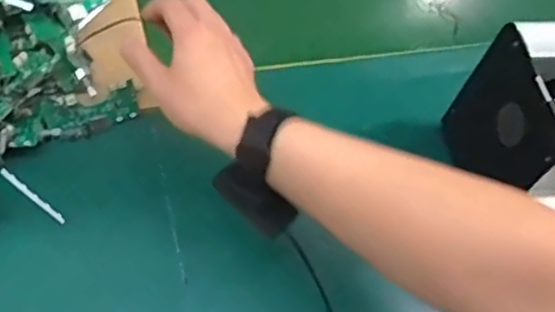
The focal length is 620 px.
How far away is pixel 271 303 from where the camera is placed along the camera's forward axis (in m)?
0.500

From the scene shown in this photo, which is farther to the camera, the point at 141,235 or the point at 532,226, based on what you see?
the point at 141,235

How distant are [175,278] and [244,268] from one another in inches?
2.25

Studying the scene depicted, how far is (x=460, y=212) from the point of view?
0.393 m

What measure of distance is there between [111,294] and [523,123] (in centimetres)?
35.3

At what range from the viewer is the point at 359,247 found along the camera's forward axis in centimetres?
43.9

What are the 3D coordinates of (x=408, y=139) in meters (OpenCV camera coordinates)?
(0.126, -0.016, 0.621)

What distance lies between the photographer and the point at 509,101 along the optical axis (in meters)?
0.520

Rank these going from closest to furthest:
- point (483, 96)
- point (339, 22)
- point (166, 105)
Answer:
point (166, 105)
point (483, 96)
point (339, 22)

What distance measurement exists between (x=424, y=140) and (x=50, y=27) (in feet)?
1.241

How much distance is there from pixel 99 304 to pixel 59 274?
0.041 m

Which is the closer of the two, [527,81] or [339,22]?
[527,81]

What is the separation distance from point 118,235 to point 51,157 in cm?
9.8

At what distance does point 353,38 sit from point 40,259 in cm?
45.8

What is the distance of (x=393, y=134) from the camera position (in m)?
0.623

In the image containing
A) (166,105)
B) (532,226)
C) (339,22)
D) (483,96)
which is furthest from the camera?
(339,22)

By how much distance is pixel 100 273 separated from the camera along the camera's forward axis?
494 mm

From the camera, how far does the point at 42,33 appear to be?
1.885 ft

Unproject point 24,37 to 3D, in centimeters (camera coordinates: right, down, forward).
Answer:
(-23.8, -11.2, 56.6)

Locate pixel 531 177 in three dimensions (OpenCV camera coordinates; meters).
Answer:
(0.193, 0.017, 0.496)

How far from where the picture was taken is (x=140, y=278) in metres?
0.497

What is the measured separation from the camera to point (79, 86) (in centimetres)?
56.7

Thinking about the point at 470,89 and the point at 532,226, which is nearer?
the point at 532,226
